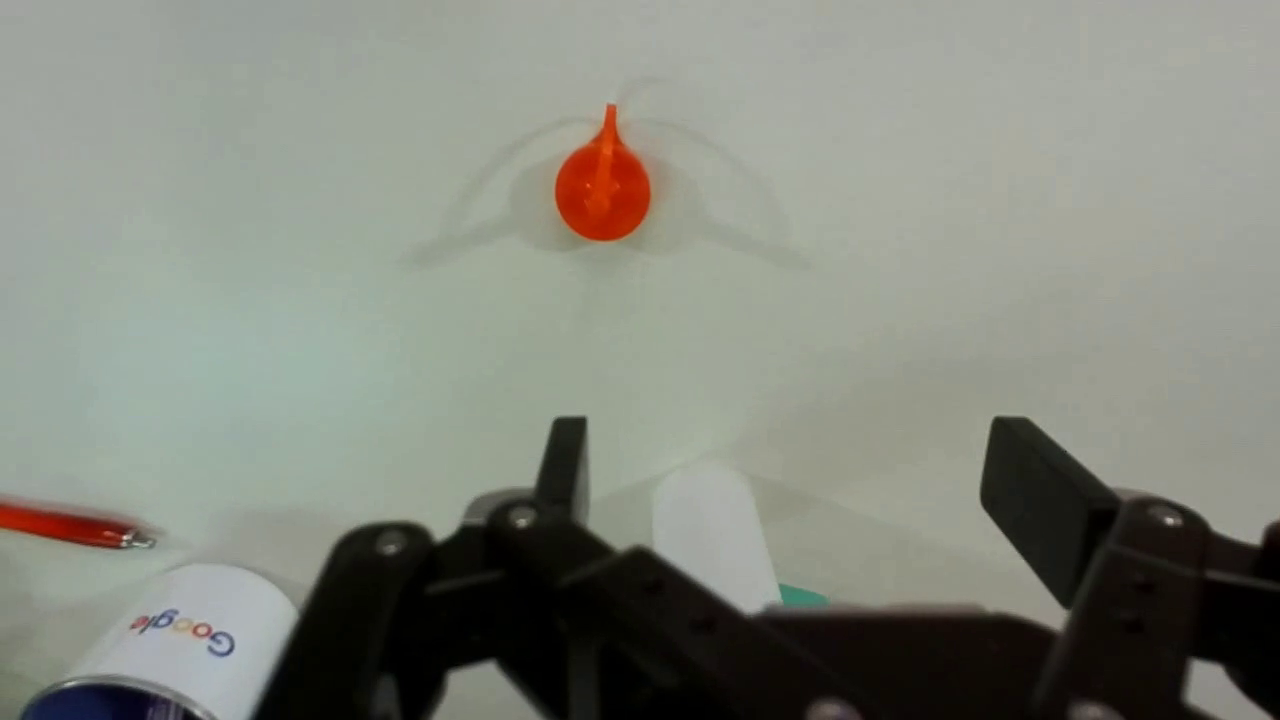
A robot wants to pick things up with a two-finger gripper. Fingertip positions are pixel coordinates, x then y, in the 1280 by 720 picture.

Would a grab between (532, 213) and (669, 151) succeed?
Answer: Yes

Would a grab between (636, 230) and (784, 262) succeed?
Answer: No

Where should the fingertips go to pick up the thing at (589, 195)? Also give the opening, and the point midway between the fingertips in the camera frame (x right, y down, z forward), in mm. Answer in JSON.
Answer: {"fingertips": [[539, 169], [670, 199]], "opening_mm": 58, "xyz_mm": [-18, -77, 320]}

